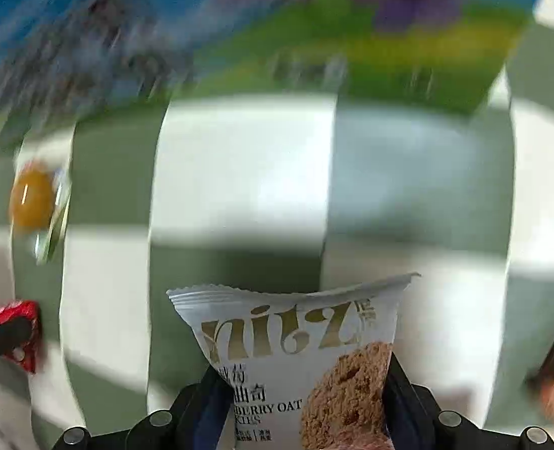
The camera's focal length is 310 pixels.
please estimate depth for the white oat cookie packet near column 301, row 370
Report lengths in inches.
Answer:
About 3.5 inches.
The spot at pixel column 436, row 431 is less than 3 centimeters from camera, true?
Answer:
Nope.
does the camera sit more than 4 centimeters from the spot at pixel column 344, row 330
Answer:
Yep.
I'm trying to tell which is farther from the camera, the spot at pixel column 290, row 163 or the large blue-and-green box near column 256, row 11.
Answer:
The spot at pixel column 290, row 163.
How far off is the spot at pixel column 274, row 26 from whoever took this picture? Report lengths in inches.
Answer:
About 3.5 inches.
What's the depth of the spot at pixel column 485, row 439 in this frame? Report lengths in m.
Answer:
About 0.055 meters.
